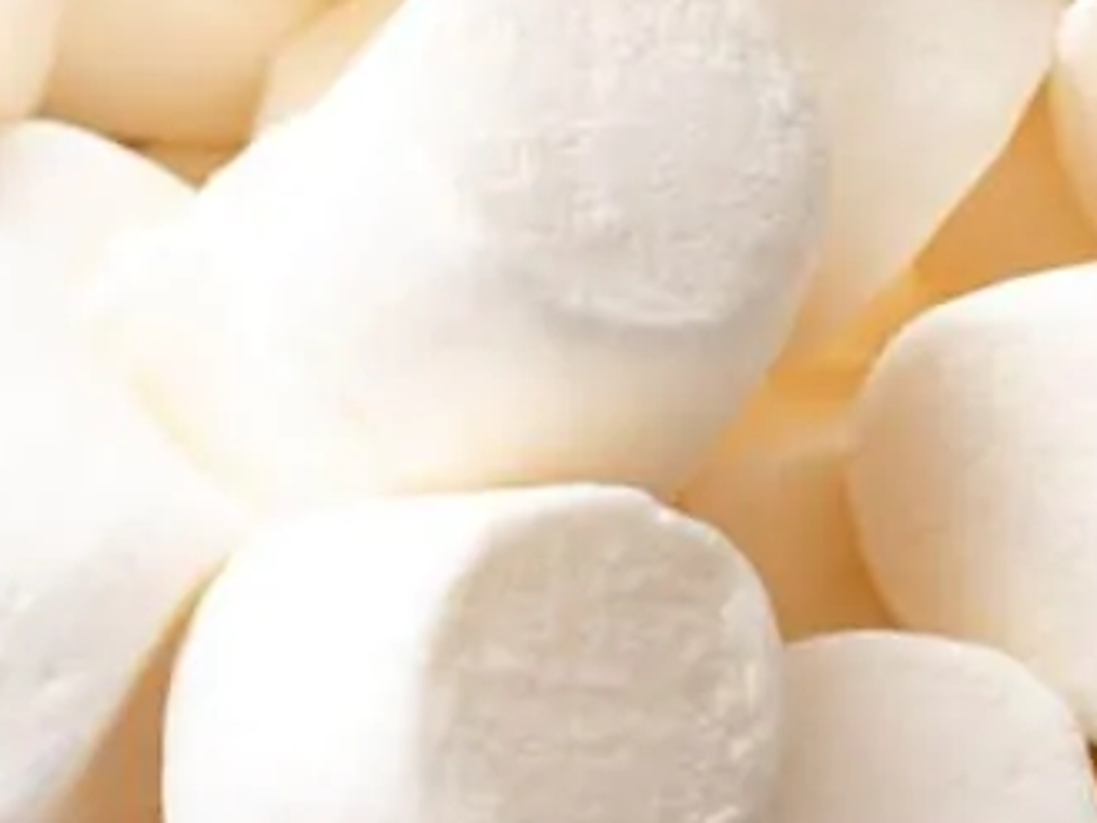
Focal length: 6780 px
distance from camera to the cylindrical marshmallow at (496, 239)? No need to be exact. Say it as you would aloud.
Thirty centimetres.
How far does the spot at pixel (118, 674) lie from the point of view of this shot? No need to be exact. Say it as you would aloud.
Thirty-one centimetres.
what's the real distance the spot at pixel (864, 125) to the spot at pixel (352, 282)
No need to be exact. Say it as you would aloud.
Three centimetres.
